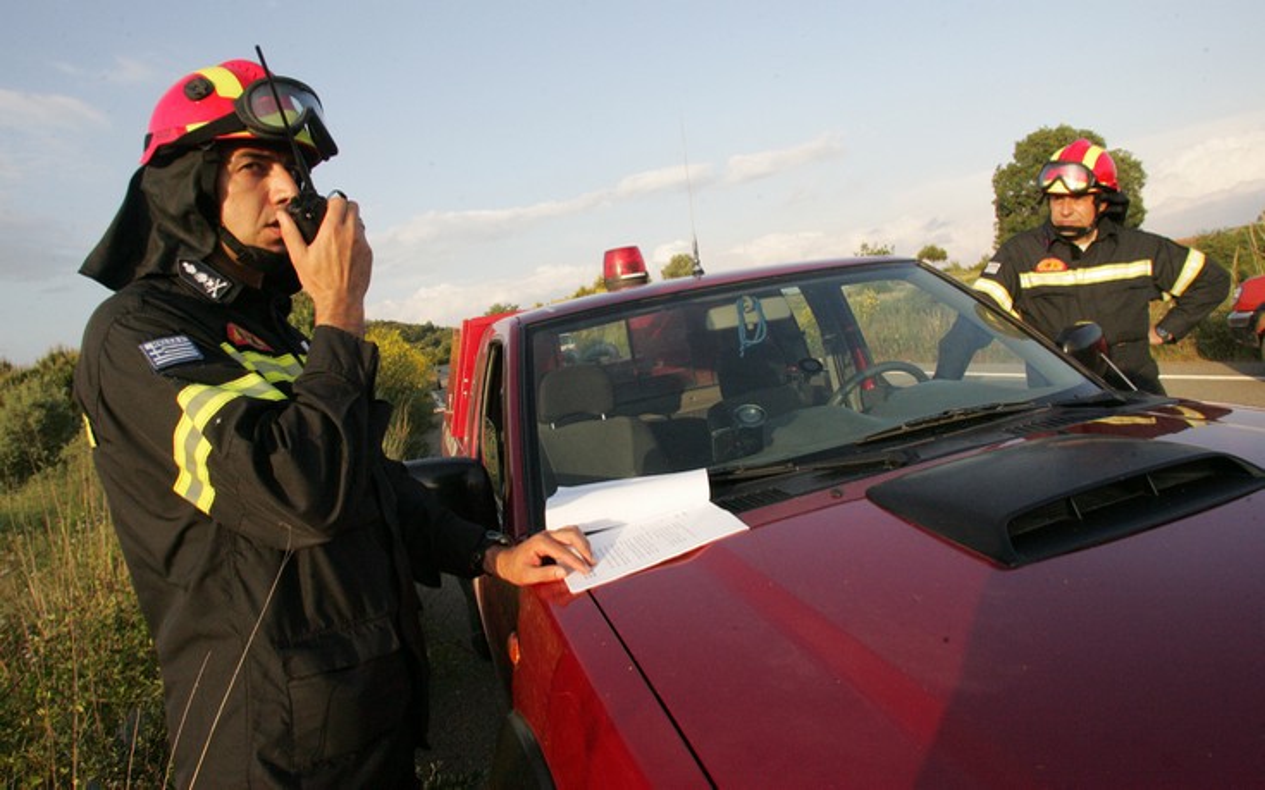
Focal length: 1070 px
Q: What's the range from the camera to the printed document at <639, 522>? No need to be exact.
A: Roughly 171 centimeters from the viewpoint.
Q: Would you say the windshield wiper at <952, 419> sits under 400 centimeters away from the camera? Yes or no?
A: yes
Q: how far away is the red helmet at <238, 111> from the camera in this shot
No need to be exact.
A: The depth is 159 centimeters.
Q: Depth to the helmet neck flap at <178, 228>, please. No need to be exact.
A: It's 160 centimeters away.
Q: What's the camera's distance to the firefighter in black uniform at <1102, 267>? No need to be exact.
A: Roughly 334 centimeters from the viewpoint.
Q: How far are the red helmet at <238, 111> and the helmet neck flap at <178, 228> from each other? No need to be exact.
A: Approximately 20 centimeters.
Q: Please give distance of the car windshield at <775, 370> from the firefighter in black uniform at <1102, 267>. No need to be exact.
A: The distance is about 168 centimeters.
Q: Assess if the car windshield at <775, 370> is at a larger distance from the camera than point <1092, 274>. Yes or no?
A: no
